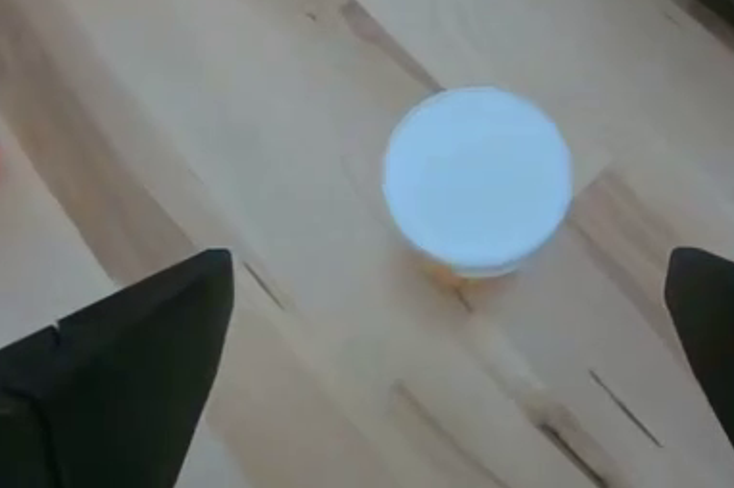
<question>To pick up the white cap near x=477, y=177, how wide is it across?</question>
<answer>1.8 inches.</answer>
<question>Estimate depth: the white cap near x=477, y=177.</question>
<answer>5.8 inches.</answer>
